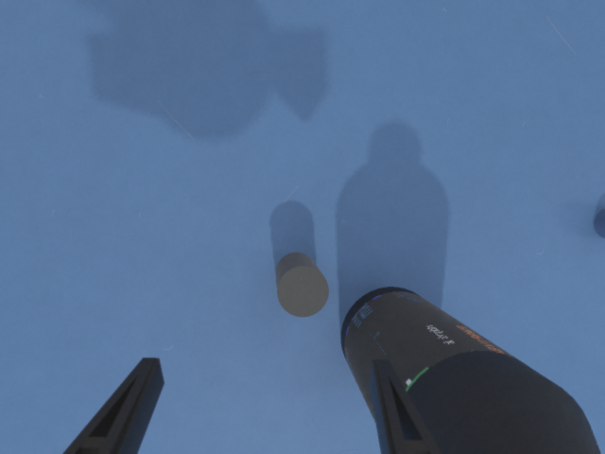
Can you see whether the cylinder at (301, 285) or the bottle at (461, 380) is farther from the camera?
The cylinder.
Range to the point at (523, 295)?
284 mm.
Roughly how far is the bottle at (461, 380) from the cylinder at (301, 285) in the actual scene?
95 mm.
